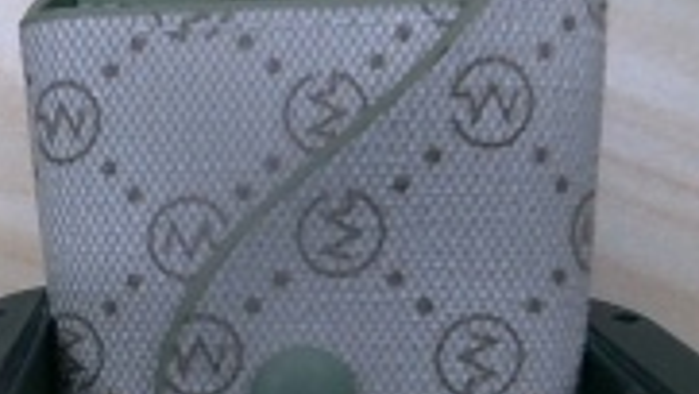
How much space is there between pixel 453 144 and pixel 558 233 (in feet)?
0.044

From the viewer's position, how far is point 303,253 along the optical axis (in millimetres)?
80

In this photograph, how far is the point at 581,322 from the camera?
87 mm

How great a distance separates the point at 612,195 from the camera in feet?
0.438

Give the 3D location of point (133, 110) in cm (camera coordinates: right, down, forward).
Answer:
(-2.1, -0.8, 7.9)

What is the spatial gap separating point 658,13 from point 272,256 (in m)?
0.079

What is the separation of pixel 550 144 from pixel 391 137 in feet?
0.048

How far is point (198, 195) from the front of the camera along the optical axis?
8.0cm

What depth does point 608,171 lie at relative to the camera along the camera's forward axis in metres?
0.133

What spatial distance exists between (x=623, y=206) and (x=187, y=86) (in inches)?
3.09

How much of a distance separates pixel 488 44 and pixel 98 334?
1.82 inches

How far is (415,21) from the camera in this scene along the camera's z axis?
8.1 centimetres

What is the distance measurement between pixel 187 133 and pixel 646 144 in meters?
0.079

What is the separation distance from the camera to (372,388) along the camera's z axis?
0.081m

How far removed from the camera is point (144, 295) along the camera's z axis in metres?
0.080

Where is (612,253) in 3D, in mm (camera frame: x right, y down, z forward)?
(39, 9, 134)

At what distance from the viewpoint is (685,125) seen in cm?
13.3

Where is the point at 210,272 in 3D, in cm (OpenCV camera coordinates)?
(-1.3, 0.7, 7.9)
